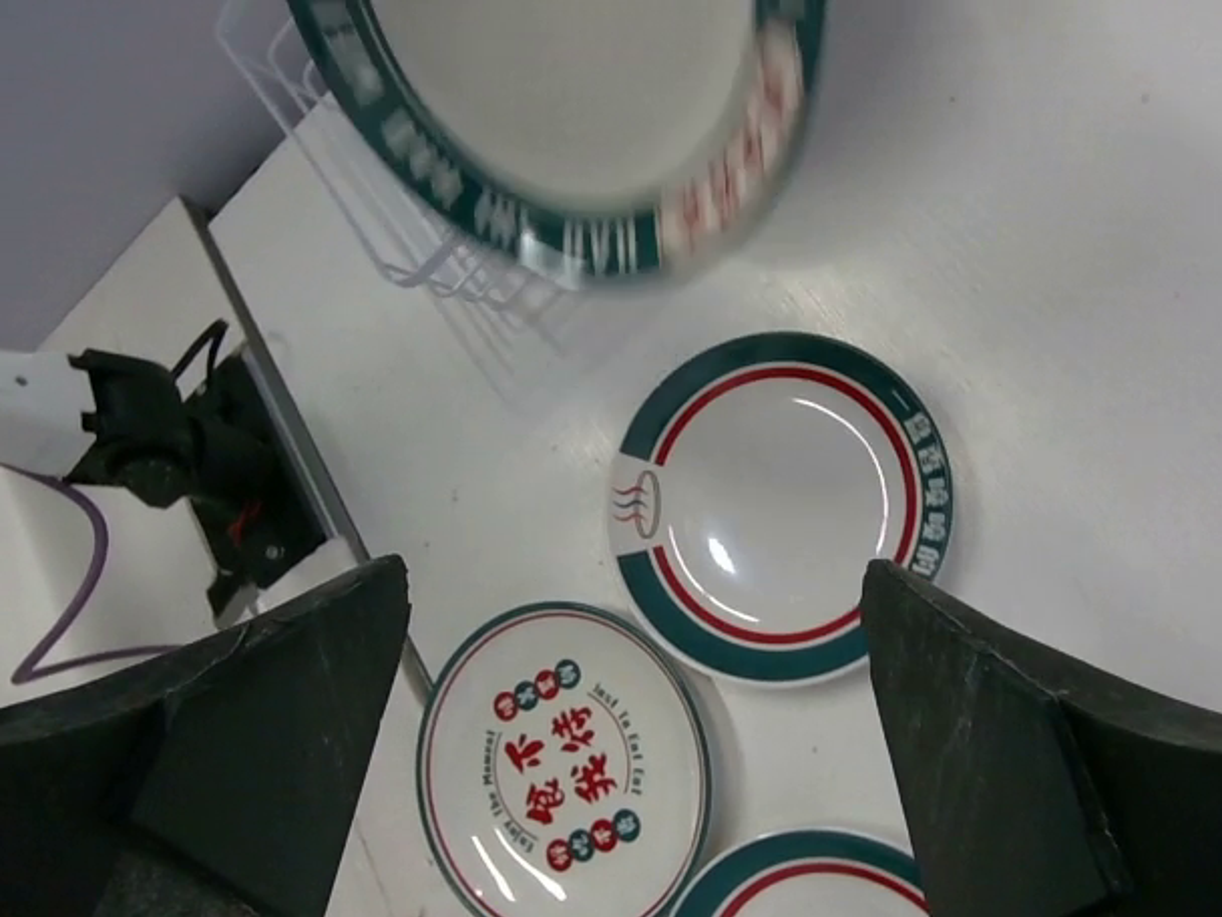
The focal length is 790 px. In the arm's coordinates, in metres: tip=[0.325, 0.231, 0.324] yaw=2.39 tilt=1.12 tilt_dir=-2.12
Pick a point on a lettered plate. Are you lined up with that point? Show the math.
Lettered plate: pixel (599, 139)
Where the gripper would land if lowered straight down: (876, 621)
Offset right in the picture ≈ -0.059 m
Offset up in the picture ≈ 0.168 m
Picture right, in the arm's axes = (cos(yaw), sin(yaw)) = (cos(2.39), sin(2.39)) = (-0.731, 0.683)
Picture up, in the arm's axes = (-sin(yaw), cos(yaw)) = (-0.683, -0.731)
Move = offset right × picture right + offset up × picture up = -0.059 × (-0.731, 0.683) + 0.168 × (-0.683, -0.731) = (-0.072, -0.163) m
Goal = tip + move = (0.325, 0.231) + (-0.072, -0.163) = (0.253, 0.068) m
Distance to move = √((-0.072)² + (-0.163)²) = 0.178 m
Lined up (within 0.02 m)? 0.178 ≥ 0.02, so no
